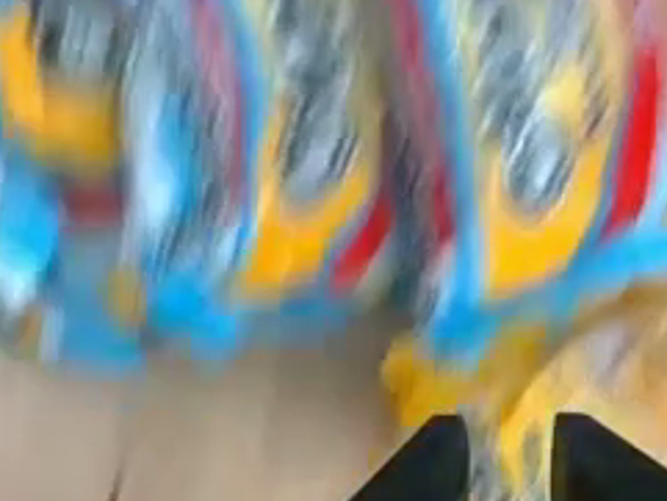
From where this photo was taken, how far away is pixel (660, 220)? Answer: About 219 mm.
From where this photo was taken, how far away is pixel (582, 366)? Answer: About 278 mm.
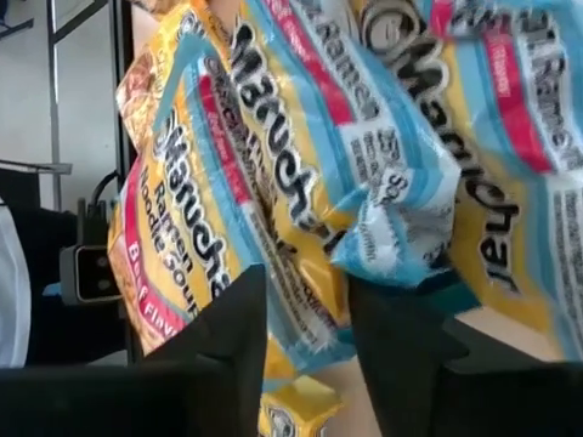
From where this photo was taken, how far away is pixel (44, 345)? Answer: About 698 mm.
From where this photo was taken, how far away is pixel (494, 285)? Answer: About 117 mm.
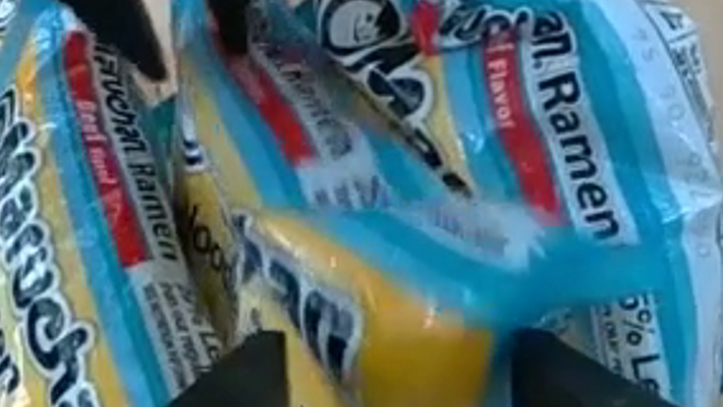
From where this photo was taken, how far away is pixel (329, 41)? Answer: About 141 mm.
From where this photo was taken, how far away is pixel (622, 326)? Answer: About 109 mm.
